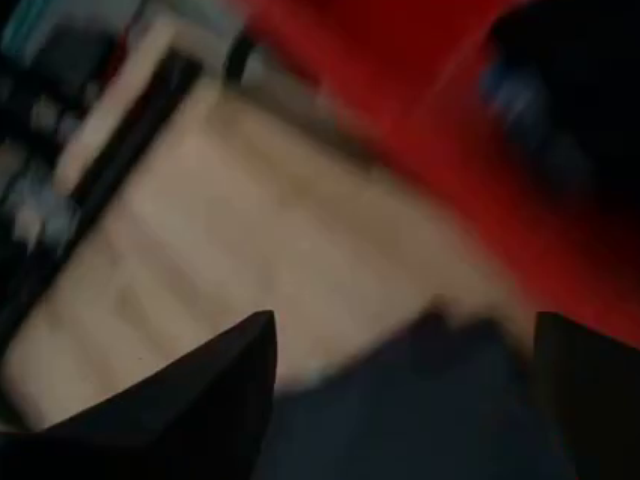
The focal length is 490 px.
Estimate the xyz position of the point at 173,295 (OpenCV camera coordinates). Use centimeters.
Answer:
(-17.6, 6.8, 61.7)

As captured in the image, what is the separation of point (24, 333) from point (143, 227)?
0.803ft

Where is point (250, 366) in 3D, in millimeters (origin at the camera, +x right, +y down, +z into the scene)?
(-12, 22, 88)

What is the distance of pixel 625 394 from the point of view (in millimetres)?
71

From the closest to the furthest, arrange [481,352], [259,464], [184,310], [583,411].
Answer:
[583,411] → [481,352] → [259,464] → [184,310]

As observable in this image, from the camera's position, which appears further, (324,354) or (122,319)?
(122,319)

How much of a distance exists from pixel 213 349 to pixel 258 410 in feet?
0.055

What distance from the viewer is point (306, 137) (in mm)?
595

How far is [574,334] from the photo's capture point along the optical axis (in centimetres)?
8.8

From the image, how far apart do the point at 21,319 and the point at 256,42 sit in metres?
0.522

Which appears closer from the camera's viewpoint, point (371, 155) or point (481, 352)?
point (481, 352)

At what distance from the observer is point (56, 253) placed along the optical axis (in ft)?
2.416

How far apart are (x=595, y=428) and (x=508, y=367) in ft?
0.925

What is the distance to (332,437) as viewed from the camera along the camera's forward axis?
437 millimetres

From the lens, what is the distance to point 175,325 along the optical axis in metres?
0.598

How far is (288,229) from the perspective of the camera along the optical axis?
56.1 cm

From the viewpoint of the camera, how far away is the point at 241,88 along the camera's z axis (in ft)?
2.204

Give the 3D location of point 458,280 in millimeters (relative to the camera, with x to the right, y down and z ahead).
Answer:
(127, 37, 442)

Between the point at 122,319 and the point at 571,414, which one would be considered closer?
the point at 571,414

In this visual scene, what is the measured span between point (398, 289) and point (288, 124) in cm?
26.6

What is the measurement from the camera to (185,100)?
0.736m

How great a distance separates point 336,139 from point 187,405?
0.522 meters

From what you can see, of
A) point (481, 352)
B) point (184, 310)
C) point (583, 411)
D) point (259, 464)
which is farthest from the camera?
point (184, 310)
